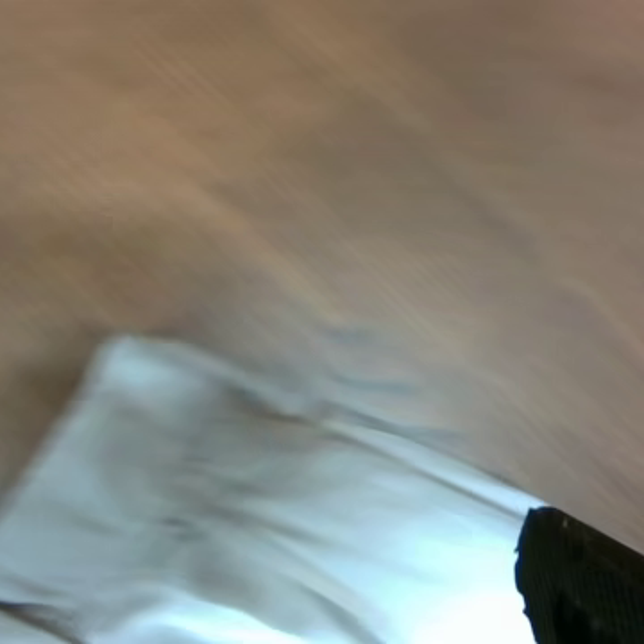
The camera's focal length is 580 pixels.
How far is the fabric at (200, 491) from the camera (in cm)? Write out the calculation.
True size ≈ 21.8 cm
Edge pixels: (15, 491), (516, 491)
Size in pixels = 516 − 15 = 501 px
Depth = focal length × true size ÷ size in pixels = 580 × 21.8 ÷ 501 = 25.2 cm
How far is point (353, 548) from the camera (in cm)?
25.0
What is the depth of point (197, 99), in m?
0.265
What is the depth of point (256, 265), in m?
0.259
